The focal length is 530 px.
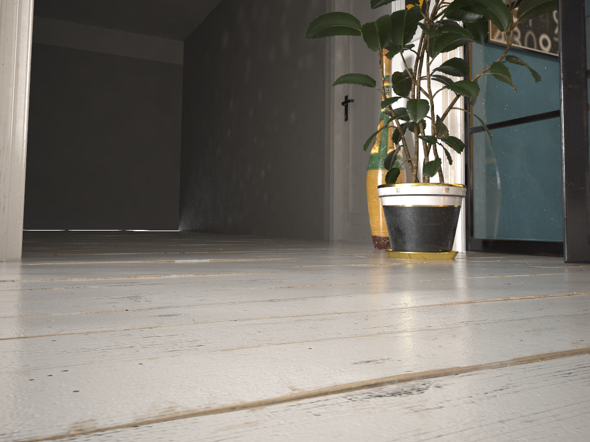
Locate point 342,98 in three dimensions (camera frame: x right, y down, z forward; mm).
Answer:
(388, -1008, 4288)

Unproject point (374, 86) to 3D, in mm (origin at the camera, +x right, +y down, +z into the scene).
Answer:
(337, -571, 2212)

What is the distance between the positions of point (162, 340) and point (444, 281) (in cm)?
85

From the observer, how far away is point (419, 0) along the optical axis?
2.90 m

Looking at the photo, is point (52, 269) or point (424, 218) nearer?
point (52, 269)

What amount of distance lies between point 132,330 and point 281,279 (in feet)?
2.11

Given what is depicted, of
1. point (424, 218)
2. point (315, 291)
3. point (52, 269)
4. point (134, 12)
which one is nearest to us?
point (315, 291)

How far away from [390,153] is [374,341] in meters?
1.83

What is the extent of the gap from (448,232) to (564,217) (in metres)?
0.42

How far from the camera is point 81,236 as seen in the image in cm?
437

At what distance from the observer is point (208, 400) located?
1.33 feet

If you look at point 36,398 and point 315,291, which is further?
point 315,291

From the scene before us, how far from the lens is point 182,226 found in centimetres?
803

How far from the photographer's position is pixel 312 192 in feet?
14.7

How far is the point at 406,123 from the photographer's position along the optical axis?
2.28m

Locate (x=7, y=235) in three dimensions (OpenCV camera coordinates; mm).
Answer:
(-996, 50, 1834)

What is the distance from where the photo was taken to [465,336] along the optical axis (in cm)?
64

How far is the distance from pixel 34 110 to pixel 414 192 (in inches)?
267

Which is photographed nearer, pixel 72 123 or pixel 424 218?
pixel 424 218

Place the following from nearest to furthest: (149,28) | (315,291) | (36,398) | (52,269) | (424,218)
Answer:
1. (36,398)
2. (315,291)
3. (52,269)
4. (424,218)
5. (149,28)

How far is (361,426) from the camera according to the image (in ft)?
1.19

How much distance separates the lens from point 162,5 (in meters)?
6.84

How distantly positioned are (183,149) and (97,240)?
460cm
